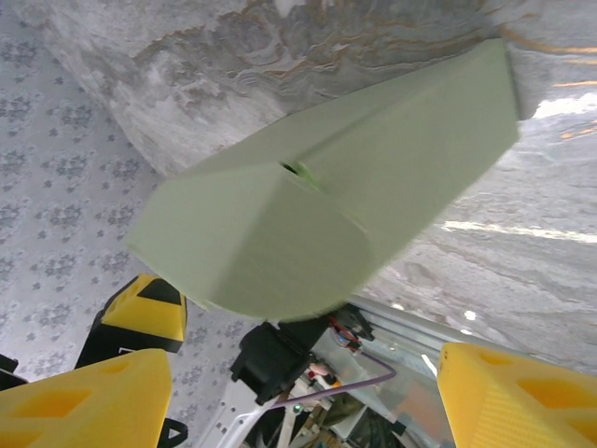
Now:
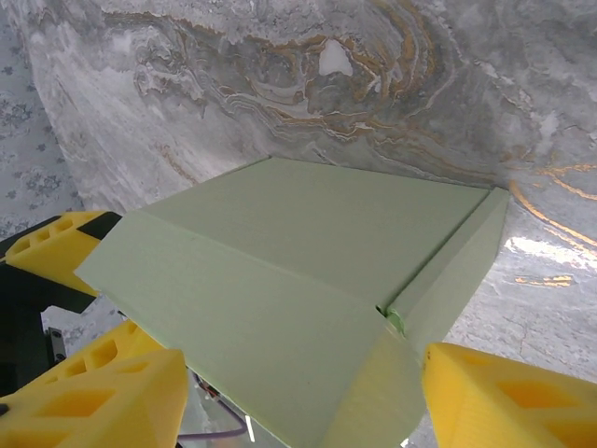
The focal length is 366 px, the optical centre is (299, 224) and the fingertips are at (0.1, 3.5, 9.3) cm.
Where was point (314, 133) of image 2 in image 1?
[308, 77]
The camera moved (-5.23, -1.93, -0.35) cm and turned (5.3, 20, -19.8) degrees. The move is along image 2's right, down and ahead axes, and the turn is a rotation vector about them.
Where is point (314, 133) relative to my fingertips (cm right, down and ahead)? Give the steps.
In image 1: (308, 77)
Lens distortion: small
Without the rotation = (308, 77) rotated by (-5.3, -20, 19.8) degrees = (225, 101)
Disparity in x = 225 - 314 = -89 px
Pixels from centre = 225 - 299 = -74 px
Depth = (focal length · move right - pixels from centre · move ahead) / disparity = (366 · (-5.23) - (-74) · (-0.35)) / (-89) = (-1914.18 - 25.9) / (-89) = -1940.08 / (-89) = 21.8 cm
Right of the camera = (x - centre x) · depth / focal length = (314 - 299) · 21.8 / 366 = 0.9 cm
Down from the camera = (y - centre y) · depth / focal length = (133 - 224) · 21.8 / 366 = -5.4 cm
Offset = (right, down, depth) - fingertips = (0.9, -5.4, 21.8) - (0.1, 3.5, 9.3) = (0.8, -8.9, 12.5) cm
If I closed now, would that point be between the fingertips? no
